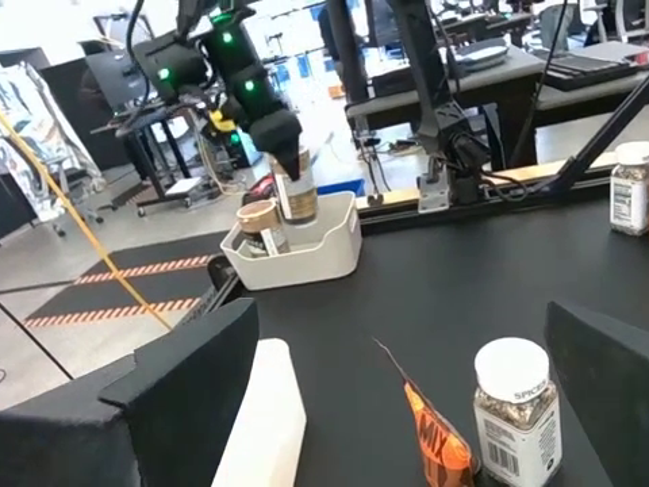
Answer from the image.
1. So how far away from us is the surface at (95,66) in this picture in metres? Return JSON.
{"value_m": 3.921}
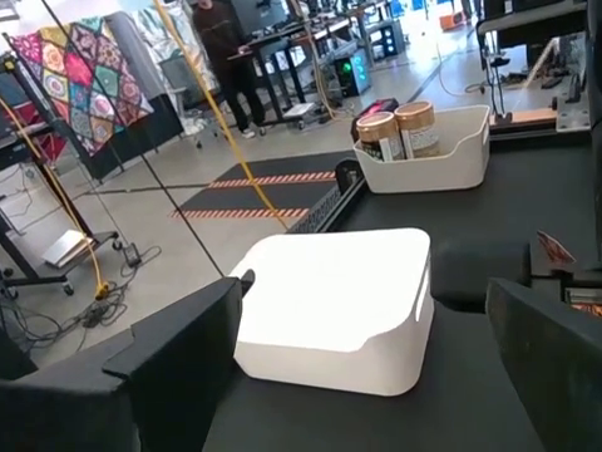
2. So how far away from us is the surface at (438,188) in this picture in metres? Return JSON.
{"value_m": 0.593}
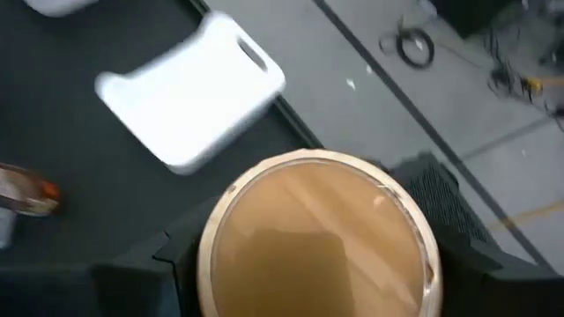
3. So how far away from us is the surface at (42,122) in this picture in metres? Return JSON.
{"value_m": 0.366}
